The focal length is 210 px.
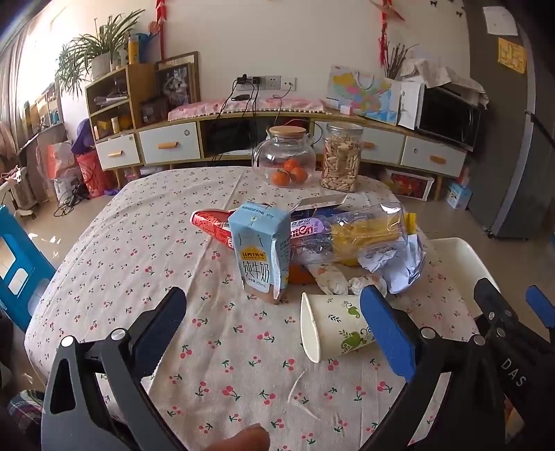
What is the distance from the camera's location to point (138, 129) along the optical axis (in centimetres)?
90.4

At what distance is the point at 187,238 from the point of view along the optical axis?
342mm

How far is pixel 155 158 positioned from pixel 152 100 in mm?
379

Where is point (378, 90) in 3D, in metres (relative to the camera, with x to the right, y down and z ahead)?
(0.576, -0.765, 0.884)

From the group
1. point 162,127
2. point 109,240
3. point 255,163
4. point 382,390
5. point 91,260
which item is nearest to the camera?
point 382,390

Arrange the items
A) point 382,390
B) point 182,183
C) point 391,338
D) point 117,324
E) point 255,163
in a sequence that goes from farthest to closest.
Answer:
point 182,183, point 255,163, point 117,324, point 382,390, point 391,338

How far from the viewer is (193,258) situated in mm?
304

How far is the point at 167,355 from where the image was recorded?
0.608 feet

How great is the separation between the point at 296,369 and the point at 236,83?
4.088 ft

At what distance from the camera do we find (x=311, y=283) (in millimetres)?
273

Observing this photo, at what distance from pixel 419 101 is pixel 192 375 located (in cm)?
120.8

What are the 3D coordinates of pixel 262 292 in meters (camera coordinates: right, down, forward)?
(-0.013, 0.076, 0.252)

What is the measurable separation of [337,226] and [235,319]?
0.157 m

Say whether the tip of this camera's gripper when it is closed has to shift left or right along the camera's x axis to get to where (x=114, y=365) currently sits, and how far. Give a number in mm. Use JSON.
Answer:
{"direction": "left", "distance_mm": 52}

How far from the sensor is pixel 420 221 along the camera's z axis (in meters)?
0.910

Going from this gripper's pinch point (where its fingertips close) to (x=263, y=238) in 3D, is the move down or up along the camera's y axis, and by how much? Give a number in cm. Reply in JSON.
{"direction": "up", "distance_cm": 2.7}

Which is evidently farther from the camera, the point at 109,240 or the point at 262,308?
the point at 109,240

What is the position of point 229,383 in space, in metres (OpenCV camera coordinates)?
(-0.043, 0.153, 0.169)

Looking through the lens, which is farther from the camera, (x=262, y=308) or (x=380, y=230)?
(x=262, y=308)

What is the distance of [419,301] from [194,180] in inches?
21.36

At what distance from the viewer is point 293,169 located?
463 millimetres

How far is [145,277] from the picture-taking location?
0.273m

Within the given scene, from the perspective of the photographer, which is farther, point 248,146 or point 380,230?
point 248,146

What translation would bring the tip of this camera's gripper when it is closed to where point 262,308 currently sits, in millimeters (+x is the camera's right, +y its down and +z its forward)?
(-13, 60, 115)

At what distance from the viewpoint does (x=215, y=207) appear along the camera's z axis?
16.19 inches

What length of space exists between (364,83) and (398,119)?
0.881ft

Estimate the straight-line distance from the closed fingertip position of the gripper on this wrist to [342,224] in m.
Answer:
0.114
